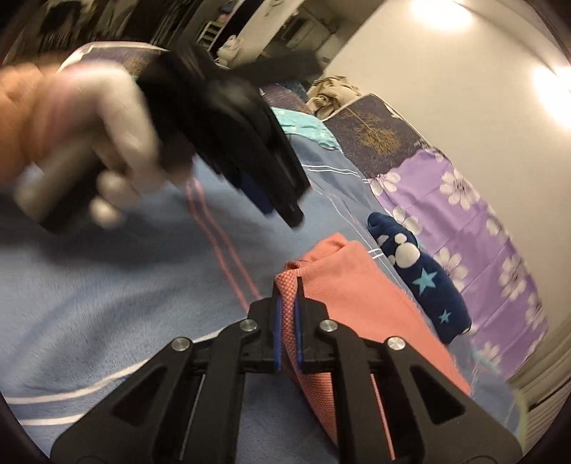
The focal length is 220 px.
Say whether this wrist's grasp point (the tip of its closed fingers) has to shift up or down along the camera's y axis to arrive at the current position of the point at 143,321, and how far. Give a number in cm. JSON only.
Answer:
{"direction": "down", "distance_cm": 2.2}

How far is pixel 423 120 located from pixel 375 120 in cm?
34.2

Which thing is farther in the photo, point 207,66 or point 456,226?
point 456,226

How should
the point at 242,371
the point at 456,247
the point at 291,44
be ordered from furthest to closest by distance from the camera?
1. the point at 291,44
2. the point at 456,247
3. the point at 242,371

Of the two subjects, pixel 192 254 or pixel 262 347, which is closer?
pixel 262 347

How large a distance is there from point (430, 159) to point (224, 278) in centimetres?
127.6

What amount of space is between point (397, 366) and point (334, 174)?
611 mm

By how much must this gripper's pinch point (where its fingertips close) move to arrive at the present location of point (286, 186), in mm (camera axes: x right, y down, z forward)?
(-1, -56, -21)

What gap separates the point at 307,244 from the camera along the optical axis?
0.265 meters

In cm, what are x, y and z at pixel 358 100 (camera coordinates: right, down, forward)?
(46.0, -79.5, 118.6)

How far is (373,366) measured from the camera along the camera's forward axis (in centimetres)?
6.3

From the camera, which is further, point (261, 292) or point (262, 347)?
point (261, 292)

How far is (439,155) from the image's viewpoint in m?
1.000

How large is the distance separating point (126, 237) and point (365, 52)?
1992 millimetres

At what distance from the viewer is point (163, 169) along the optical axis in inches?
3.82

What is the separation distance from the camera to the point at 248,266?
0.605 ft

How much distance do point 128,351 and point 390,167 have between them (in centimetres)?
123.1

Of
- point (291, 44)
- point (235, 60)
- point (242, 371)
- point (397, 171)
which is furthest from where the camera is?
point (291, 44)

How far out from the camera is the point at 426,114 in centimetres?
106.0

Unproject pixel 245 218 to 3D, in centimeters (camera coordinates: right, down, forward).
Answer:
(-4.2, -0.7, 22.6)

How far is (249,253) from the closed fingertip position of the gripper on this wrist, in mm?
76

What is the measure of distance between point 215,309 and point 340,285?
4.85 inches

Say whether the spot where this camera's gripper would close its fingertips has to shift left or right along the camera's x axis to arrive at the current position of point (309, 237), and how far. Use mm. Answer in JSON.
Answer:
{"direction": "right", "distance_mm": 29}

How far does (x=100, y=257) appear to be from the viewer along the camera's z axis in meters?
0.105

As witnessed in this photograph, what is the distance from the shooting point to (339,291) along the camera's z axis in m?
0.200

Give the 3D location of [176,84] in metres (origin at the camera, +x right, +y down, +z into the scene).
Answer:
(-0.045, -0.057, 0.067)

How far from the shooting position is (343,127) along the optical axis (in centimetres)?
118.6
